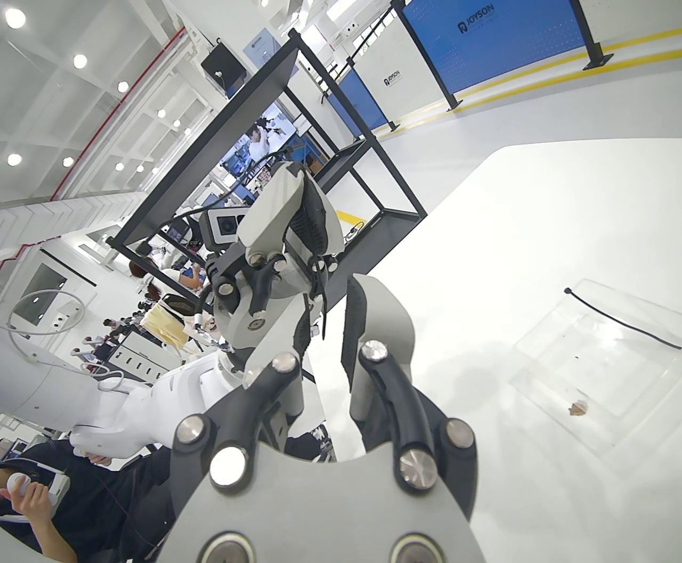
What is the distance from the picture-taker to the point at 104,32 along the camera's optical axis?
2335 millimetres

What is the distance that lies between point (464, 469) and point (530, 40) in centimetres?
292.4

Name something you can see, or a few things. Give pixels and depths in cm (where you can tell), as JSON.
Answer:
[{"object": "clear flat tray", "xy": [581, 374]}, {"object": "tie", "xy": [325, 320]}, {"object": "small brown scrap", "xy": [576, 408], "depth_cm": 20.2}]

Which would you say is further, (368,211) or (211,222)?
(368,211)

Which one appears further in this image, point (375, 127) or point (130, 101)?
point (375, 127)

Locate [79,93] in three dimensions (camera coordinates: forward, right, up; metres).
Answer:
(2.633, -2.839, 2.055)

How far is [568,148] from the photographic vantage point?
0.397m

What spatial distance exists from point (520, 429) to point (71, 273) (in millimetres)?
5195

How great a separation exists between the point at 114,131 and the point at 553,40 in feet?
15.961

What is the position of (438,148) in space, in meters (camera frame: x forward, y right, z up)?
(2.378, 1.011, 1.194)

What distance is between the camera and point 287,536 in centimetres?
4.7

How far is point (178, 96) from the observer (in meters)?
4.069

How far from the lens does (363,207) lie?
2.456m

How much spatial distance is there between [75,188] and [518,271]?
16.631ft

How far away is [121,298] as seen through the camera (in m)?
3.787

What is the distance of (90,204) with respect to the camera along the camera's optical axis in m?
3.687

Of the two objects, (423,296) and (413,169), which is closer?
(423,296)

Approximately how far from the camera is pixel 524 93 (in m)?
1.960
